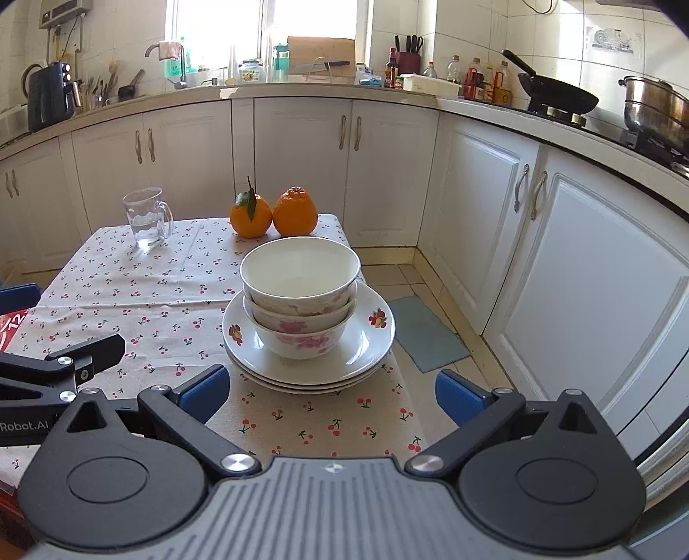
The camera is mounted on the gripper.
**Question:** How much farther from the camera is the mat near (426,332) than the spot at pixel (282,365)?
1. 89.5 centimetres
2. 332.7 centimetres
3. 46.4 centimetres
4. 172.6 centimetres
**Answer:** 1

**Question:** How much farther from the camera is the spot at pixel (427,290) than the spot at pixel (66,329)?
1. 238.6 centimetres
2. 109.3 centimetres
**Answer:** 2

**Question:** How much farther from the camera is the spot at pixel (143,164) than the spot at pixel (530,158)?
1. 57.7 centimetres
2. 38.8 centimetres
**Answer:** 2

**Question:** How much farther from the camera is the spot at pixel (404,183) than the spot at pixel (329,426)?
1. 105.6 centimetres
2. 36.7 centimetres
3. 62.3 centimetres
**Answer:** 1

